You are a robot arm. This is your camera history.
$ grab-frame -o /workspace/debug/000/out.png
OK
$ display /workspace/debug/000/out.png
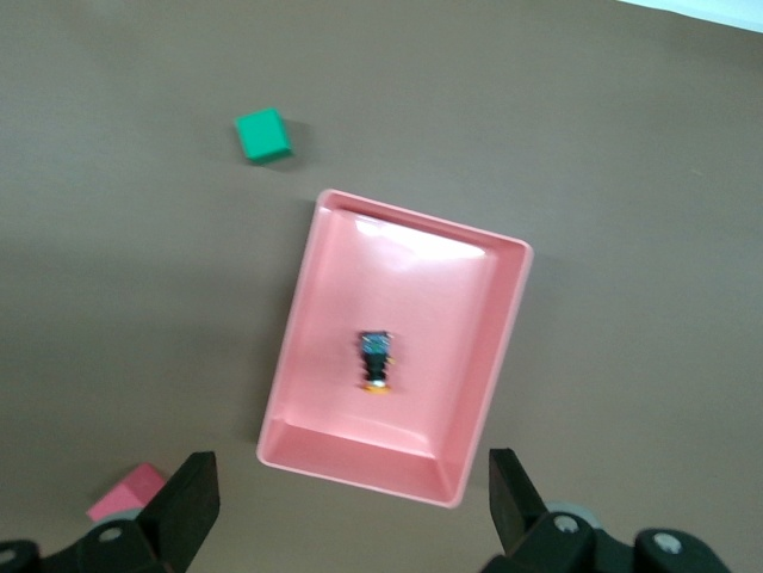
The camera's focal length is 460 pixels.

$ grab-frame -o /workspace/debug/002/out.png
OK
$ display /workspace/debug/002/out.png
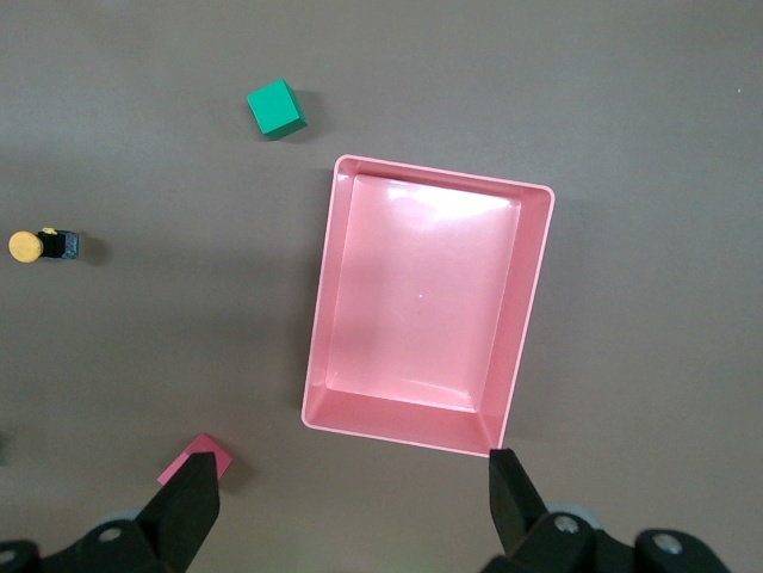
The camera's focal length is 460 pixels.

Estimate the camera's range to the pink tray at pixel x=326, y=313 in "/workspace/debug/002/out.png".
Around 22.8 inches.
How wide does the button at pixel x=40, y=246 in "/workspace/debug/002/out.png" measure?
Around 1.6 inches.
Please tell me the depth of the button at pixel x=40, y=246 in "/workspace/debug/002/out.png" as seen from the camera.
Around 21.3 inches.
